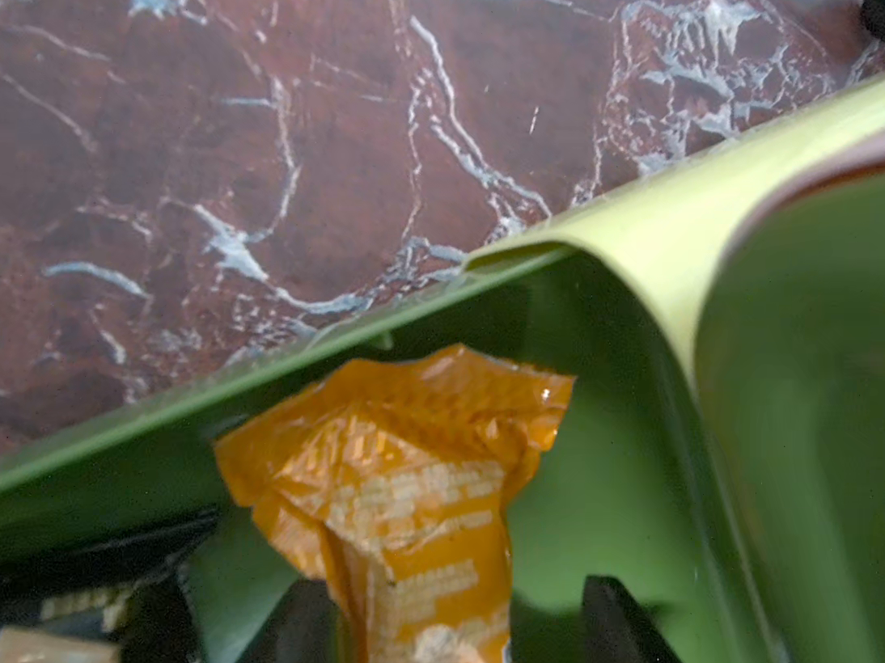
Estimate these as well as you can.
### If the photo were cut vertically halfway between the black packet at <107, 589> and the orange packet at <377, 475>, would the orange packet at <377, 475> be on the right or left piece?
right

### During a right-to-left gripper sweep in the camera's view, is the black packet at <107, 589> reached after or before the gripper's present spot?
after

